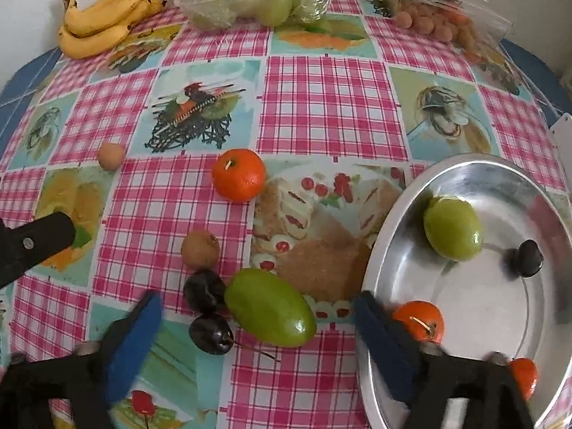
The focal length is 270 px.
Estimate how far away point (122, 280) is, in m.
0.189
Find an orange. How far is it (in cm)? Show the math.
Pixel: (238, 169)
Opposite edges: (212, 175), (266, 175)
Span in the image = 266 - 212 = 54 px
Actual span ≈ 3.6 cm
Distance = focal length * actual span / span in the image = 270 * 3.6 / 54 = 18.0 cm
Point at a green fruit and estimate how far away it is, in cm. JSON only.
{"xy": [270, 310], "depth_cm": 14.0}
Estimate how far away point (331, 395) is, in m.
0.144
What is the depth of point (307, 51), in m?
0.244
